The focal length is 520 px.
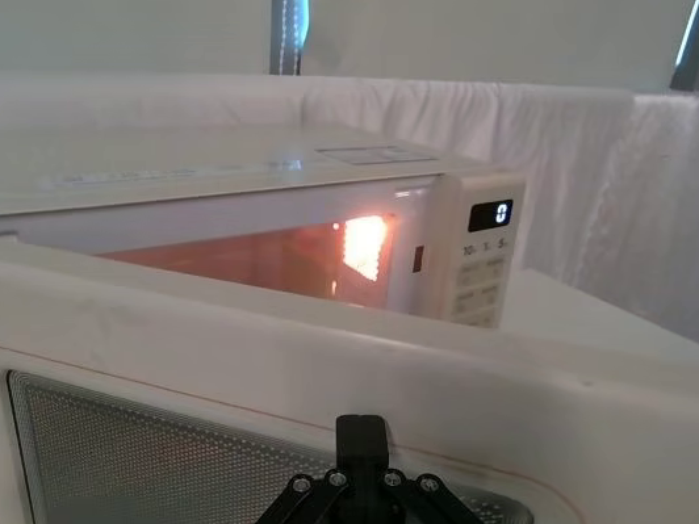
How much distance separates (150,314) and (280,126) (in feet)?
1.493

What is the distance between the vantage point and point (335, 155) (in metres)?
0.452

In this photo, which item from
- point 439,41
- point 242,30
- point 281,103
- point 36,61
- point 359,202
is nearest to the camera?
point 359,202

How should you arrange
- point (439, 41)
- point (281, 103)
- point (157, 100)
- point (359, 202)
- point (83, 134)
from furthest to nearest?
point (439, 41) > point (281, 103) > point (157, 100) > point (83, 134) > point (359, 202)

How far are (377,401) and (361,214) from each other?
0.689 ft

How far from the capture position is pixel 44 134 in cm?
46.0

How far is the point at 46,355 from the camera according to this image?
0.206m

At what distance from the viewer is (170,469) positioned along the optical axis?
0.699ft

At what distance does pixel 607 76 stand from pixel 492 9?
15.80 inches

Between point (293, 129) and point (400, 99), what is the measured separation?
0.676ft

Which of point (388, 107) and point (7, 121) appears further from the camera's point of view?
point (388, 107)

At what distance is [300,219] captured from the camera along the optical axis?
34.1 centimetres

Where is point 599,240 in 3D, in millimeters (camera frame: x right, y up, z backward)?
(536, 46, -1134)

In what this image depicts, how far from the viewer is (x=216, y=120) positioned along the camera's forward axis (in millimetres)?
585

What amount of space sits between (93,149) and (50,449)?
0.859ft

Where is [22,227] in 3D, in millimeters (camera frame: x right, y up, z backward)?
(-163, 17, -252)

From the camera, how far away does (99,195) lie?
288 millimetres

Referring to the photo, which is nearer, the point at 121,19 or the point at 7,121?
the point at 7,121

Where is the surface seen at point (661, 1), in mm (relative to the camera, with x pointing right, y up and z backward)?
(730, 610, -1220)

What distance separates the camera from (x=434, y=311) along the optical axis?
1.487 ft

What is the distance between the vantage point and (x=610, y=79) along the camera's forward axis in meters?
1.250

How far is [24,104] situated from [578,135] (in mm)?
889
